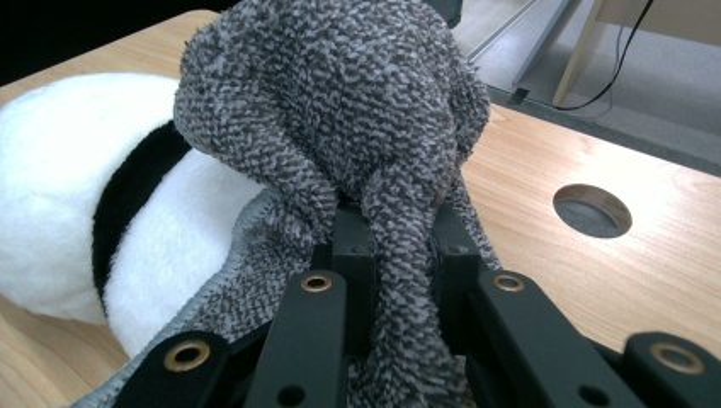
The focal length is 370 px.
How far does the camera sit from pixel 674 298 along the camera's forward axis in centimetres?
21.0

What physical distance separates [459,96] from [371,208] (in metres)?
0.04

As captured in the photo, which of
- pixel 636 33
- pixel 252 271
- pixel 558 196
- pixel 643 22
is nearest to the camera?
pixel 252 271

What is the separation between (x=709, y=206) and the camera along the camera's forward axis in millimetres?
254

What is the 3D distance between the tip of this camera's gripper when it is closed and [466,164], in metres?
0.20

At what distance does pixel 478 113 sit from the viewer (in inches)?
4.32

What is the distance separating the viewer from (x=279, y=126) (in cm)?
9.3

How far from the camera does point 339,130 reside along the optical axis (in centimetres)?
8.8

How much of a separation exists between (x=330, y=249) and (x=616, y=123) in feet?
5.24

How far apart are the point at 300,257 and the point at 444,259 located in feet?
0.13

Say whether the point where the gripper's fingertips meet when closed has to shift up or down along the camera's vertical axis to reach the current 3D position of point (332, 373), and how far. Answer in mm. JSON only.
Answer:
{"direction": "down", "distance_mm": 17}

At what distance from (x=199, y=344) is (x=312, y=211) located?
4.2 cm

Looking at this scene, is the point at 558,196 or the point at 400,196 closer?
the point at 400,196

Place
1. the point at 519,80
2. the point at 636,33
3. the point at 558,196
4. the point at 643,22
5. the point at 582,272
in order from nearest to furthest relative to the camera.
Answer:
the point at 582,272 → the point at 558,196 → the point at 643,22 → the point at 519,80 → the point at 636,33

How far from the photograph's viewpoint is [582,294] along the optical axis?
21.3 centimetres

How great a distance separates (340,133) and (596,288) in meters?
0.20

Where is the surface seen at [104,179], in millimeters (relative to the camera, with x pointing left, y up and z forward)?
(104, 10, 150)

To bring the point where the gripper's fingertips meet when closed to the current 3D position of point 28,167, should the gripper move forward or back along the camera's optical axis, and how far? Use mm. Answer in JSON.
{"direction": "forward", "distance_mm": 36}

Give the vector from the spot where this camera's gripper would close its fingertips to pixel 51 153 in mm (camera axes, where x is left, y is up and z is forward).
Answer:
(135, 27, 38)

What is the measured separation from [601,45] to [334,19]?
2107mm

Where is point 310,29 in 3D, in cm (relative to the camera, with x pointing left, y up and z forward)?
(1.1, 4.0, 8.5)

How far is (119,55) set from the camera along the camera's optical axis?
43.0cm

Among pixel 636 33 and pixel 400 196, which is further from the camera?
pixel 636 33

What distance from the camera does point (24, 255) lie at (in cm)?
15.5

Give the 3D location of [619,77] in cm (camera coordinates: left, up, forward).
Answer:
(-108.9, 52.9, 153.3)

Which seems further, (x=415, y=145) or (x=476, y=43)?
(x=476, y=43)

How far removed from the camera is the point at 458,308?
0.255 ft
